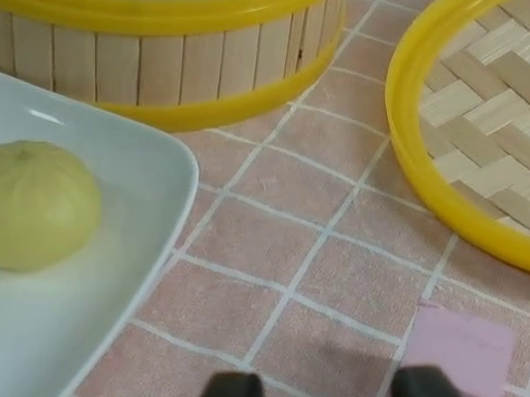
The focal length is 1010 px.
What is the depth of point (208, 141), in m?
0.465
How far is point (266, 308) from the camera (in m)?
0.390
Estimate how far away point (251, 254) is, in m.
0.410
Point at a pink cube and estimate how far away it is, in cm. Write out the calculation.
Location: (464, 344)
Edge pixels: (406, 345), (505, 377)
Apparent span = sqrt((505 - 406)**2 + (377 - 345)**2) = 104 px
Actual span ~ 3.4 cm
Depth = focal length * actual span / apparent span = 1010 * 3.4 / 104 = 33.0 cm
